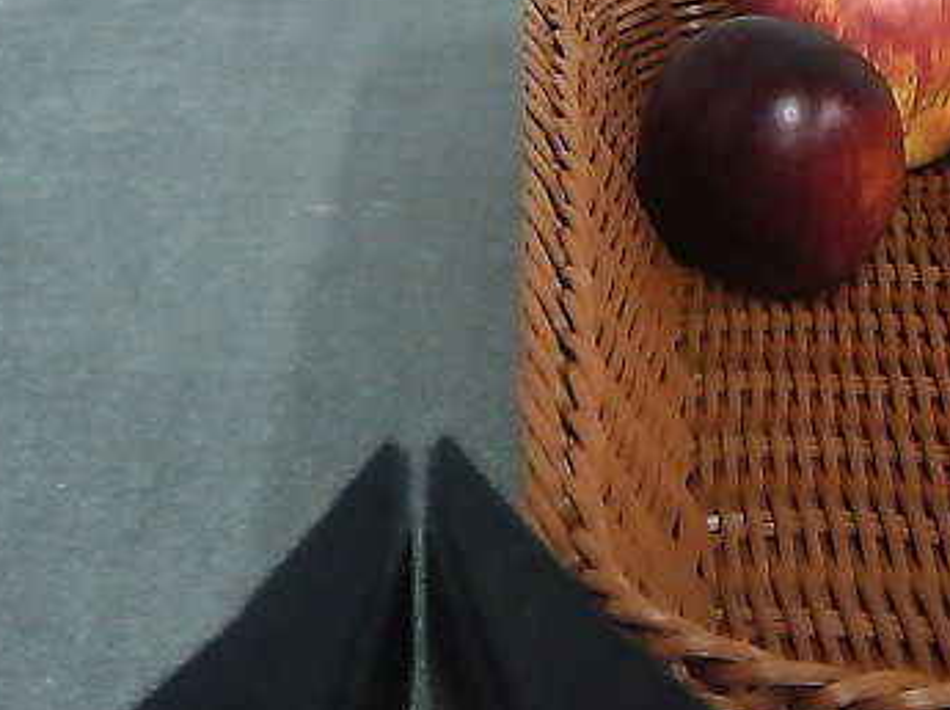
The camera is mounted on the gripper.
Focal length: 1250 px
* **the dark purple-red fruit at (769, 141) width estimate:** 6 centimetres
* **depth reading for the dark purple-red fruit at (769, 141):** 29 centimetres
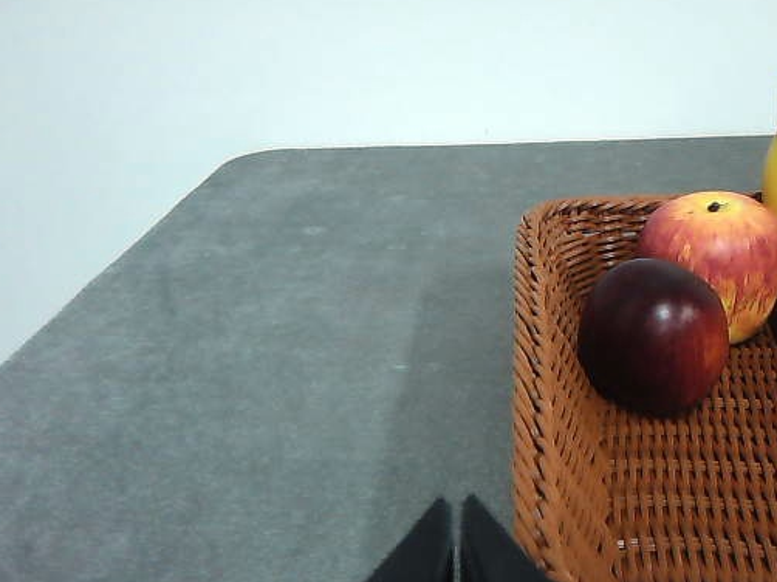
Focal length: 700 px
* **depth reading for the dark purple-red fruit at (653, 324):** 29 centimetres
